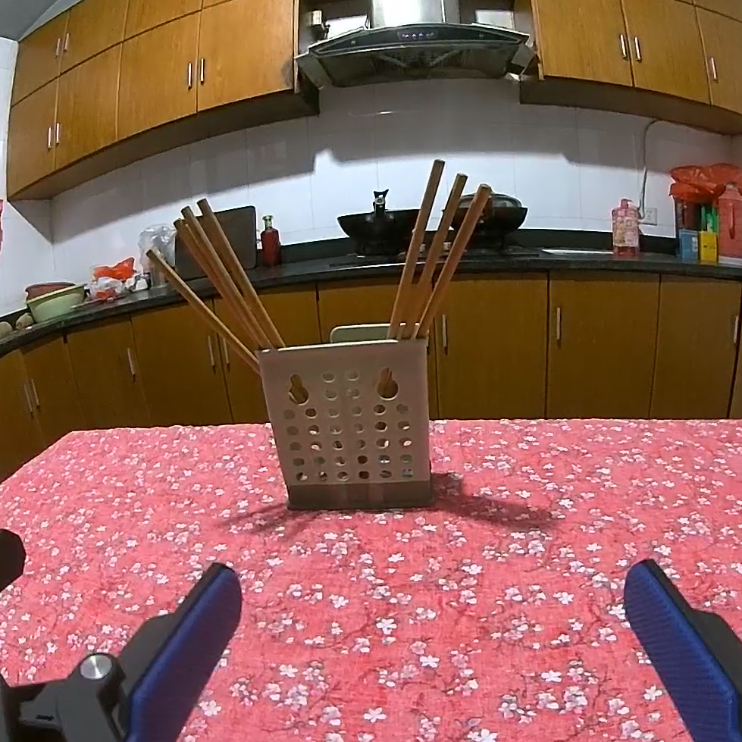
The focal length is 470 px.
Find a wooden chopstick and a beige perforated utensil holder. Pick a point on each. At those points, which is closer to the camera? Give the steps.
Wooden chopstick: at (404, 288), depth ≈ 31.0 cm
Beige perforated utensil holder: at (349, 435), depth ≈ 36.4 cm
Comparison: 31.0 < 36.4
Answer: wooden chopstick
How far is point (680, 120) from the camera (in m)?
1.57
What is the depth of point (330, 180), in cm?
176.7
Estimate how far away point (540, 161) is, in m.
1.74
